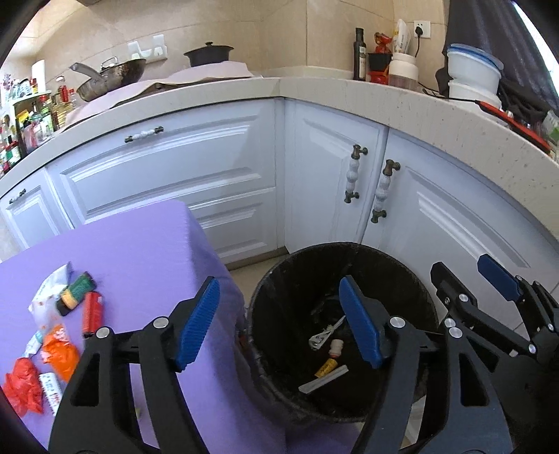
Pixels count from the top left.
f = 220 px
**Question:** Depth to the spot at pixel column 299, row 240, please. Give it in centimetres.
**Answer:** I'd say 76.1 centimetres.

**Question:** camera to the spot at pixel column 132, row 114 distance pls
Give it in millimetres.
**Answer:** The camera is 405 millimetres from the spot at pixel column 132, row 114.

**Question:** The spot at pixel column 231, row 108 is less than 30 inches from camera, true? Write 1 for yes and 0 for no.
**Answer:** 1

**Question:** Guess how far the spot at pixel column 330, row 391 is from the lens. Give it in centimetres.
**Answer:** Somewhere near 28.2 centimetres.

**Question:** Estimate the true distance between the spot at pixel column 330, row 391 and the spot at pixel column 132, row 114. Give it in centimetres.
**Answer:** About 75.3 centimetres.

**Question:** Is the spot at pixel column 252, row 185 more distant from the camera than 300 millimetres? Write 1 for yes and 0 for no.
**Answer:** 1

